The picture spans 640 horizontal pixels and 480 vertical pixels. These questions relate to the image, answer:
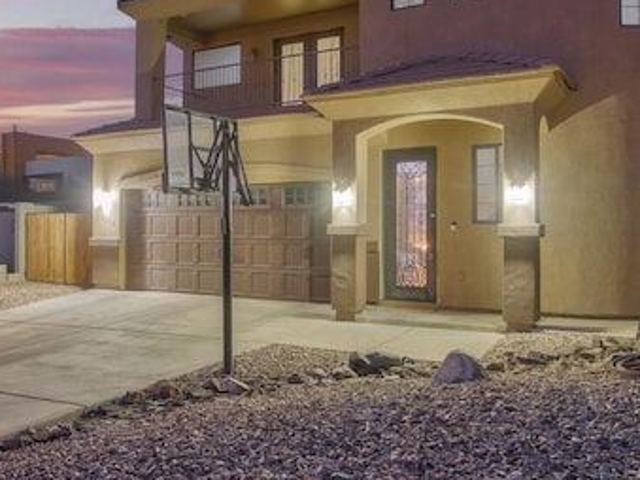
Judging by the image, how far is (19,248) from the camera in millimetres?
17233

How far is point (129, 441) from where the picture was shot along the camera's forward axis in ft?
16.5

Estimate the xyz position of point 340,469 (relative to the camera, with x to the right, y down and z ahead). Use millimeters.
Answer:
(126, 1399, 4066)

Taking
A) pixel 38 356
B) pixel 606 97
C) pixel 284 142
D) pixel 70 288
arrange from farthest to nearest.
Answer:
pixel 70 288 > pixel 284 142 > pixel 606 97 > pixel 38 356

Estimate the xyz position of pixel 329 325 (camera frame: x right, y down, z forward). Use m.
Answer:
(0.15, 1.35, 10.43)

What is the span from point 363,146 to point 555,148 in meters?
3.21

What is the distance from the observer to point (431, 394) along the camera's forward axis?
19.0ft

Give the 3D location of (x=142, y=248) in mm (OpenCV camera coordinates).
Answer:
(-4076, 193, 15141)

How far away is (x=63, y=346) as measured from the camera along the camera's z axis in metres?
9.34

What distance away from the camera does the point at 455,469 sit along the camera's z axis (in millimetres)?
3902

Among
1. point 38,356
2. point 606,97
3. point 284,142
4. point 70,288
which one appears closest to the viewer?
point 38,356

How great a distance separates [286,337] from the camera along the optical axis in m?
9.66

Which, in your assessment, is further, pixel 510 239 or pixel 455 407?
pixel 510 239

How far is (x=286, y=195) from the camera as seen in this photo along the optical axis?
13385mm

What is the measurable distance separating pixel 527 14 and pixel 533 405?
27.2 feet

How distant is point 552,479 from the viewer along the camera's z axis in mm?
3669

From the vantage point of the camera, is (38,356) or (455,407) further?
(38,356)

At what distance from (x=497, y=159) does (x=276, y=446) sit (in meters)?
8.21

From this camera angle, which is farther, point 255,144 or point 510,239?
point 255,144

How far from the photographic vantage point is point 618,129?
35.3 ft

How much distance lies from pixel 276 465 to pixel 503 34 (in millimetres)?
9478

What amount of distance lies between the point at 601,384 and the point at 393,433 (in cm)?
233

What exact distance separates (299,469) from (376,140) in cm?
886
